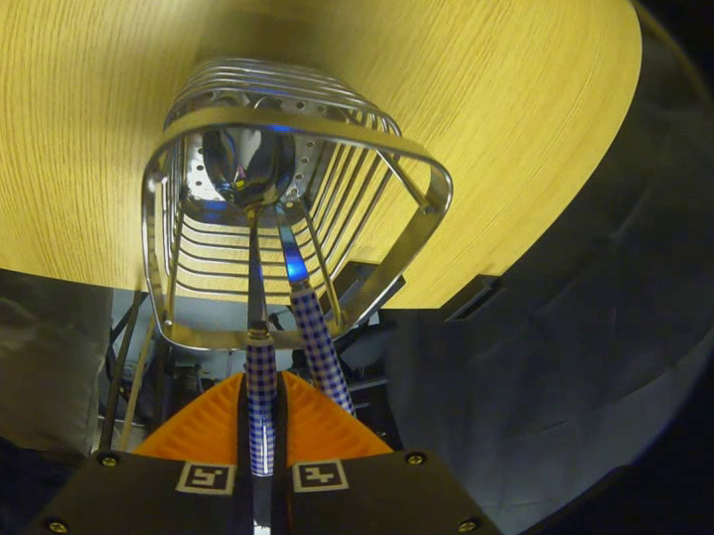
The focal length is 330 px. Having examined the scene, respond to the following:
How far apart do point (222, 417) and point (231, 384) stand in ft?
0.08

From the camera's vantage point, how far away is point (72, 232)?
0.538ft

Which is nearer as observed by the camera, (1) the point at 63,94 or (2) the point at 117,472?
(2) the point at 117,472

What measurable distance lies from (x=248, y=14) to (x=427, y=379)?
89.3 centimetres

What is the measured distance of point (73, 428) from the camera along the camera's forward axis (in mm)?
213

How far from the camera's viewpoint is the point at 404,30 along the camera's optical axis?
0.13m

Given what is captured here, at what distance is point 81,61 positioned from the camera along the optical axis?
81 mm

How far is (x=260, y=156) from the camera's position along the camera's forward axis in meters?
0.15

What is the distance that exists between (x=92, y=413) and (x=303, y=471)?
384 mm

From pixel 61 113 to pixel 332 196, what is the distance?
174 millimetres

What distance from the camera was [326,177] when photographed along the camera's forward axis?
0.626 feet

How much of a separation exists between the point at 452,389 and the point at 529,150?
0.69 meters

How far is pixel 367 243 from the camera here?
26.8cm

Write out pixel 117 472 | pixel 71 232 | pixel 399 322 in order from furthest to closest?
pixel 399 322 → pixel 71 232 → pixel 117 472

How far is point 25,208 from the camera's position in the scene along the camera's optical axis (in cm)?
13.1

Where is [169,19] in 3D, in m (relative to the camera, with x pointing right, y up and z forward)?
(-0.073, 0.131, 0.086)

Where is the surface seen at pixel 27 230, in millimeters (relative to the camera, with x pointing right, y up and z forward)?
(-234, 28, 144)

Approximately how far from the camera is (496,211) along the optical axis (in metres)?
0.28

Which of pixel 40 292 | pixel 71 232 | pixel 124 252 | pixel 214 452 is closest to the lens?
pixel 214 452

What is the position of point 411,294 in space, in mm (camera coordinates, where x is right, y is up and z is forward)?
(62, -34, 362)

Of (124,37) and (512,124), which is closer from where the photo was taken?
(124,37)

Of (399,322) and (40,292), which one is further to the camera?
(399,322)

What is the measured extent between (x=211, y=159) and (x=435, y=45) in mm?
146
